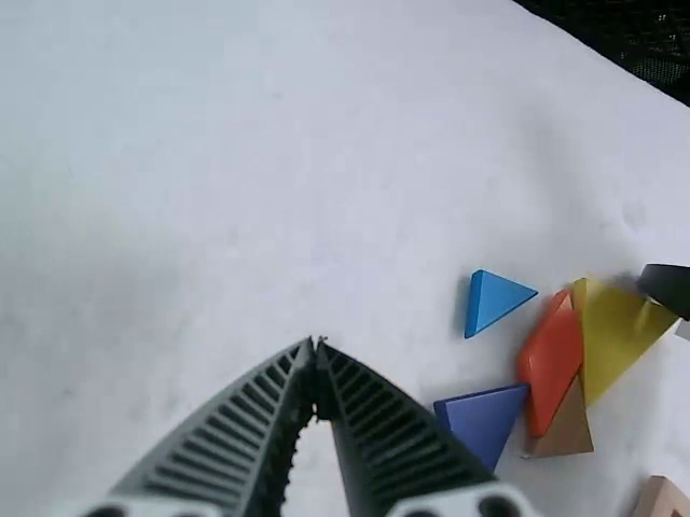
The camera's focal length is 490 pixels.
Which is the closer of the two, the spot at pixel <334, 97> or the spot at pixel <4, 350>?
The spot at pixel <4, 350>

Tell me: the spot at pixel <671, 327> or the spot at pixel <78, 373>, which is nearer the camera?
The spot at pixel <78, 373>

From where this photo was taken, how far away is the spot at pixel <28, 18>?
0.204 m

For this image, determine the depth of the spot at pixel <364, 423>.
0.097 m

Say whether the spot at pixel <513, 135> is located less than 0.2 m from the camera that shot this. (yes/no)
No

